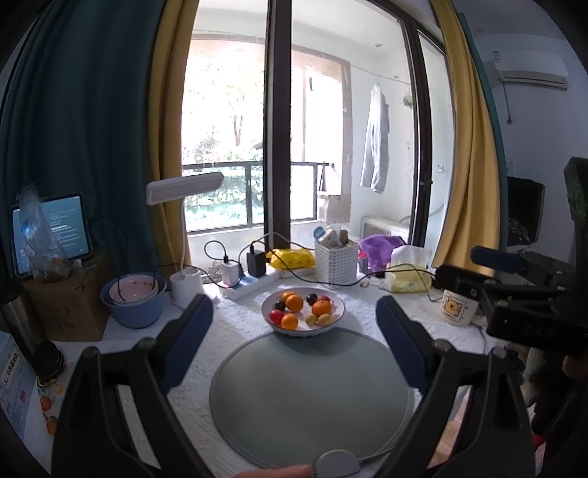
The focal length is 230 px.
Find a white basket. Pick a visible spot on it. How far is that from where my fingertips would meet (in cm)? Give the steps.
Where the fingertips would meet: at (292, 296), depth ≈ 13.1 cm
White basket: at (336, 263), depth ≈ 57.3 cm
Ahead = object depth - fingertip depth = 57.3 - 13.1 = 44.2 cm
Right of the fingertips ≈ 11.5 cm
Down from the fingertips ≈ 3.2 cm
Total distance = √(ahead² + right² + down²) = √(44.2² + 11.5² + 3.2²) = 45.8 cm
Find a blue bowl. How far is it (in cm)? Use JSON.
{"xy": [134, 313], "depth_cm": 35.1}
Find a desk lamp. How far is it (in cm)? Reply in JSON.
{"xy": [185, 283], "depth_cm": 49.0}
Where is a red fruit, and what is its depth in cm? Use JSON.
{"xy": [276, 315], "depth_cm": 43.8}
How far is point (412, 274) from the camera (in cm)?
53.7
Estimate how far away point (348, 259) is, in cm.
58.5
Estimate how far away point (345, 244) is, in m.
0.60
